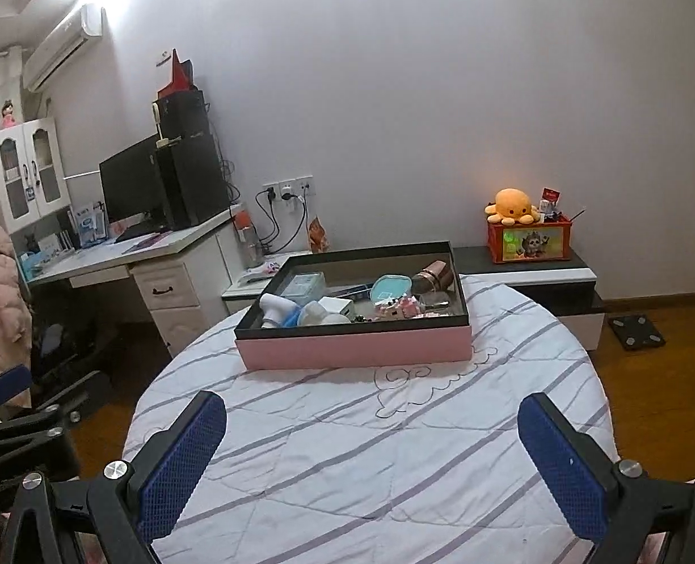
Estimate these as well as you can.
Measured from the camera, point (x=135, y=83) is 1.44 meters away.
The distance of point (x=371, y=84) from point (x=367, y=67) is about 0.08 meters.
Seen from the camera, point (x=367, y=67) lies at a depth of 1.26 meters.
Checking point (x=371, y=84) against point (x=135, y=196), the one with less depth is point (x=371, y=84).
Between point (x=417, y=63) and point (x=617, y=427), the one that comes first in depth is point (x=617, y=427).
